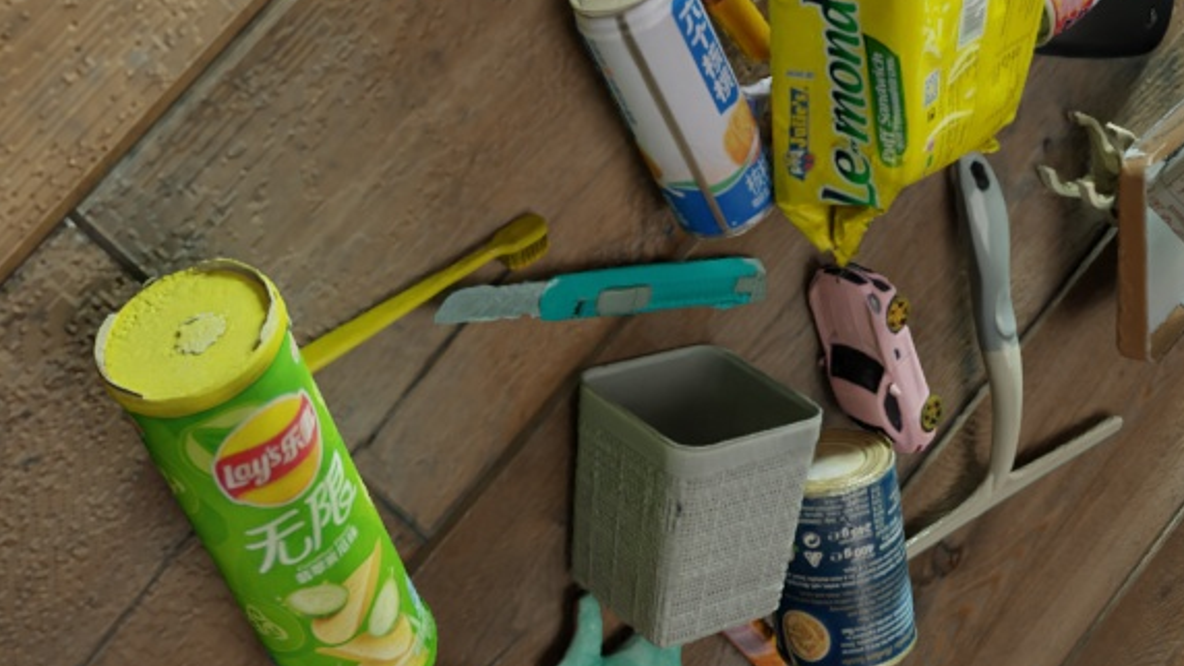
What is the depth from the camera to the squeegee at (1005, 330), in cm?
105.5
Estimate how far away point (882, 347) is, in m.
0.96
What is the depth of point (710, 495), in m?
0.86
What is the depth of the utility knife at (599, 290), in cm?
88.3
